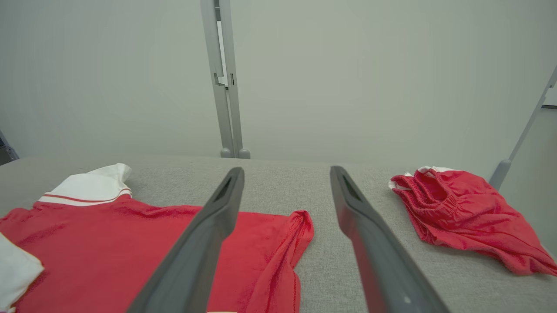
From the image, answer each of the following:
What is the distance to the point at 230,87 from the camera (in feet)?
2.277

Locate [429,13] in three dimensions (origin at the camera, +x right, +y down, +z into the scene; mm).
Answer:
(402, -381, 553)

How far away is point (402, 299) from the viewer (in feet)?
0.174

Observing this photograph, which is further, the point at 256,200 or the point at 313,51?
the point at 313,51

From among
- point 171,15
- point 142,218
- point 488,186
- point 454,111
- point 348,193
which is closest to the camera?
point 348,193

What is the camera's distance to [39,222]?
271 mm

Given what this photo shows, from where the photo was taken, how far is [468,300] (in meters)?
0.205

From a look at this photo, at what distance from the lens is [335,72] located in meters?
0.645

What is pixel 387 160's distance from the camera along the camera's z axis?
2.501ft

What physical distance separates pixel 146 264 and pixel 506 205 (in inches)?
18.89

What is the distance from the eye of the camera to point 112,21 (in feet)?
2.056

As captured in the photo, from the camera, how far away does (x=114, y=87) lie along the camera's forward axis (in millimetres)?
723

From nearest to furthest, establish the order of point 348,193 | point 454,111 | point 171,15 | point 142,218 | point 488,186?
point 348,193, point 142,218, point 488,186, point 171,15, point 454,111

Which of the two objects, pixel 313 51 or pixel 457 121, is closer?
pixel 313 51

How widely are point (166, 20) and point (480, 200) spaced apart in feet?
2.695

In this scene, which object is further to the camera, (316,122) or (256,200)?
(316,122)

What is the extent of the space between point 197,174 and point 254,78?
39.7cm

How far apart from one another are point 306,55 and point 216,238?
0.649m

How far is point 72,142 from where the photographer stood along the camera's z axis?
0.844 metres

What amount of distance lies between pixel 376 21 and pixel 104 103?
0.926 m

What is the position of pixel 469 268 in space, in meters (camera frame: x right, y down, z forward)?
(0.219, 0.128, 0.237)

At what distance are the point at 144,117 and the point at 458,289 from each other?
914 millimetres

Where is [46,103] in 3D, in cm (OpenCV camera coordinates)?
(-87.9, -20.1, 77.1)
